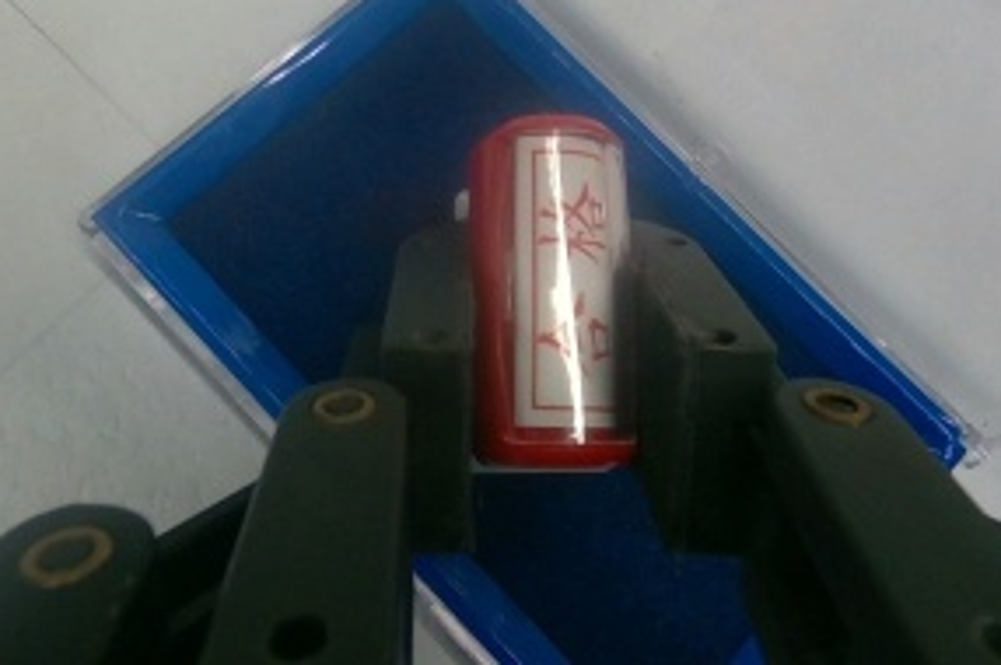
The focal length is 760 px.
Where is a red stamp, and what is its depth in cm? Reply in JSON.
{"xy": [551, 285], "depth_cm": 9.2}
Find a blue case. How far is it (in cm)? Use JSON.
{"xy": [260, 260], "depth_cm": 12.8}
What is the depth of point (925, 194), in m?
0.163
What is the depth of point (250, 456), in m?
0.136
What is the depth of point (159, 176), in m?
0.128
